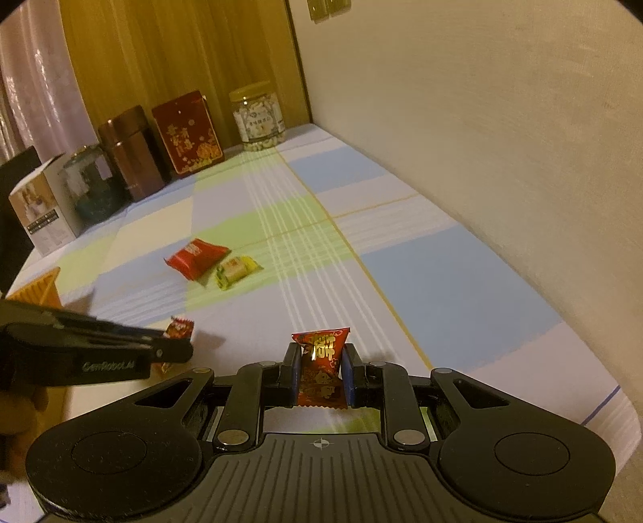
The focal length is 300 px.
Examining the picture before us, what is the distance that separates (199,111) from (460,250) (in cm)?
53.5

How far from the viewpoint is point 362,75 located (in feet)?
1.187

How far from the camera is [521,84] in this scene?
0.479 feet

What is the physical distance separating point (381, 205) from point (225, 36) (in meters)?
0.541

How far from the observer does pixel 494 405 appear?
6.7 centimetres

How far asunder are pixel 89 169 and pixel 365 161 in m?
0.559

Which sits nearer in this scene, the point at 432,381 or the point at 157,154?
the point at 432,381

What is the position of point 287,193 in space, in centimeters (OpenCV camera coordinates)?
(-4.5, -12.0, 41.1)

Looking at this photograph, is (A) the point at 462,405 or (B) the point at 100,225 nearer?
(A) the point at 462,405

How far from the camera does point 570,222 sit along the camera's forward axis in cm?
15.8

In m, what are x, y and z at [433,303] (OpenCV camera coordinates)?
(0.091, 0.019, 0.229)

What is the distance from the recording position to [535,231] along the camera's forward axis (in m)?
0.198

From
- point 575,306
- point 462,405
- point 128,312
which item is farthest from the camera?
point 128,312

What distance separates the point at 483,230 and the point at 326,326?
0.182 m

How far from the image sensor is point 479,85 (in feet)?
0.610

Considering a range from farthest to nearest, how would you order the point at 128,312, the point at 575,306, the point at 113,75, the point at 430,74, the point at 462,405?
the point at 113,75 > the point at 128,312 > the point at 430,74 > the point at 575,306 > the point at 462,405

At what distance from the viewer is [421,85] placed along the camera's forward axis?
0.258 metres

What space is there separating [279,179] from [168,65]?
41.0 centimetres

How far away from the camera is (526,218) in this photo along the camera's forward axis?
0.667 ft

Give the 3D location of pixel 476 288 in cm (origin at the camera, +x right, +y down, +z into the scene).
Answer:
(13.2, 0.8, 22.9)

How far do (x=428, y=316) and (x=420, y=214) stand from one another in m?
0.143

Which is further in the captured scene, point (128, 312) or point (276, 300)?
point (128, 312)

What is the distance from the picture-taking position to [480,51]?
0.534 ft
